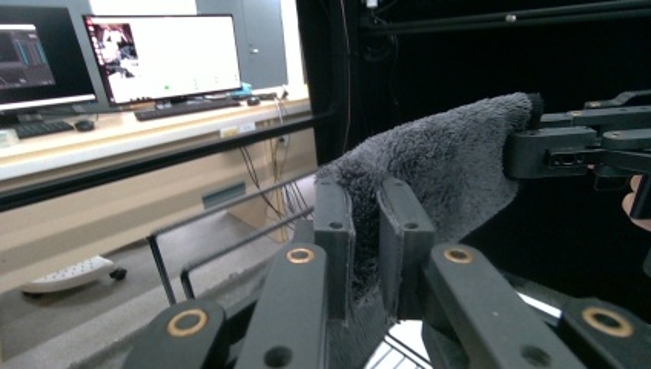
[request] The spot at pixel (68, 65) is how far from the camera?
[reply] roughly 1.31 m
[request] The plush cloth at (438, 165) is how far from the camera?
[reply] roughly 0.14 m
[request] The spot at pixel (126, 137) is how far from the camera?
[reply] roughly 1.16 m
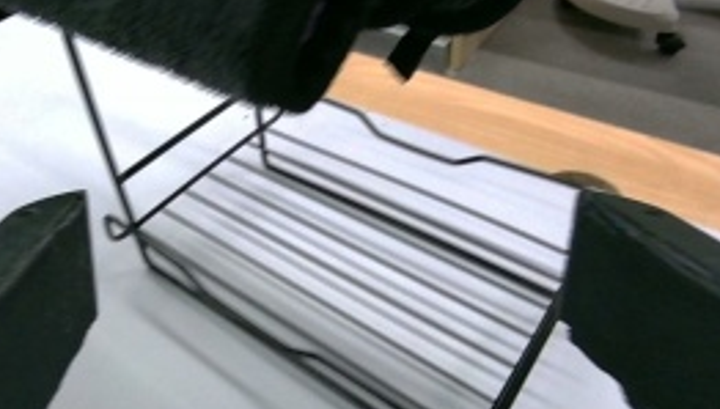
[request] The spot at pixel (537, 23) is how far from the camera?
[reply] roughly 1.80 m
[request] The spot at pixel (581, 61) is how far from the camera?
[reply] roughly 1.64 m
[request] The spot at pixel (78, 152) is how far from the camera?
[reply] roughly 0.40 m
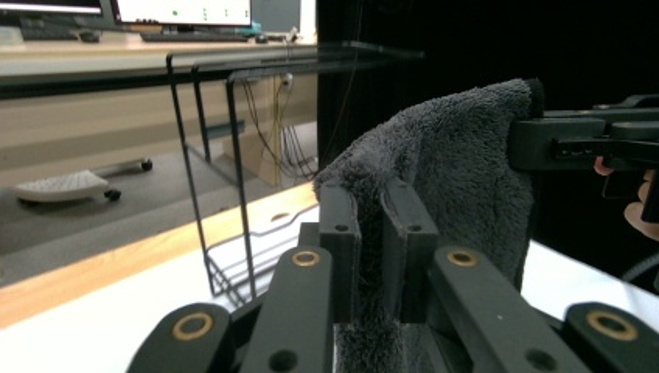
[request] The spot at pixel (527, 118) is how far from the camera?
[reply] roughly 0.16 m
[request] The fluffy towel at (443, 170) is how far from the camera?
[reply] roughly 0.16 m
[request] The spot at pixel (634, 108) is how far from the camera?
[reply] roughly 0.19 m
